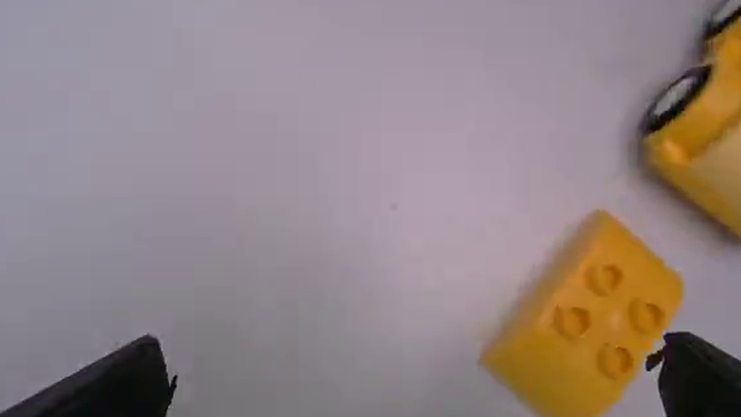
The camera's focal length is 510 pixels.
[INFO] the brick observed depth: 14.4 centimetres
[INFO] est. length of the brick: 6.0 centimetres
